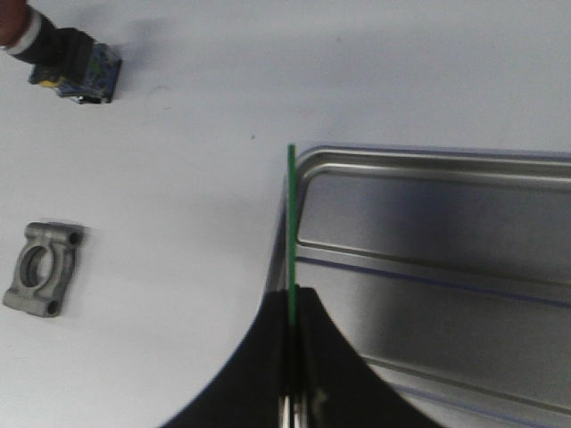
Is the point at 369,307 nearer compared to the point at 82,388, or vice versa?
the point at 369,307

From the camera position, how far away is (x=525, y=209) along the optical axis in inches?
6.67

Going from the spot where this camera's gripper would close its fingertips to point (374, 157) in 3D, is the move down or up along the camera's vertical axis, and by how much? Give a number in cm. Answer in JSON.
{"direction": "up", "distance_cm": 5.3}

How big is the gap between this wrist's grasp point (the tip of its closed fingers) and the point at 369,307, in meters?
0.074

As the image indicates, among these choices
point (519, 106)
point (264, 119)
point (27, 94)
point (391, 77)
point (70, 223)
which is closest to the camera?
point (519, 106)

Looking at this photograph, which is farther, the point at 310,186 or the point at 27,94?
the point at 27,94

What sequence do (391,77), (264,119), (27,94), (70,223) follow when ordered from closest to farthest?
(391,77)
(264,119)
(70,223)
(27,94)

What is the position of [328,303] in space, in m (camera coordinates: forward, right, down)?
(0.190, 0.017, 0.043)

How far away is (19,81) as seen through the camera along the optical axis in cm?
32.4

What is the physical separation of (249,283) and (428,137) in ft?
0.352

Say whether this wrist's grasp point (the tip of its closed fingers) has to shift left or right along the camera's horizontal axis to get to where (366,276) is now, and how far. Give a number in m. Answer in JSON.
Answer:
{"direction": "right", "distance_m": 0.032}

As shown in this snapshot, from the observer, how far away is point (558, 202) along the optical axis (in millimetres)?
166

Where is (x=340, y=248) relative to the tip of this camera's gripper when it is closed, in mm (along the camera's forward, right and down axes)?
(77, 22, -12)

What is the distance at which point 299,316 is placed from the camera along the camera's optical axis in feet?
0.319

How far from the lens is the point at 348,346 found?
0.085 meters

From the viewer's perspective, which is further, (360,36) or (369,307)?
(360,36)

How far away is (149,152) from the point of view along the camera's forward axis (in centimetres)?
25.7

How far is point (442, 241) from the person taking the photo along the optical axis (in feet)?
0.585

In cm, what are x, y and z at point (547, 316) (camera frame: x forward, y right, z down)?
(15.9, 9.3, 4.0)

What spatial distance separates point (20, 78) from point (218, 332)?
0.822 ft

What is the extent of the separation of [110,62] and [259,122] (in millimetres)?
117

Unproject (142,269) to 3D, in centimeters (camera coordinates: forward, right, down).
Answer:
(23.9, -8.0, 3.5)

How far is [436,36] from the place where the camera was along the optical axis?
0.669 ft

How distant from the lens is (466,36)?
0.198 m

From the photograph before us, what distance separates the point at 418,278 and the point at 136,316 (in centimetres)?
14.7

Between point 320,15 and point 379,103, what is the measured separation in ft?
0.209
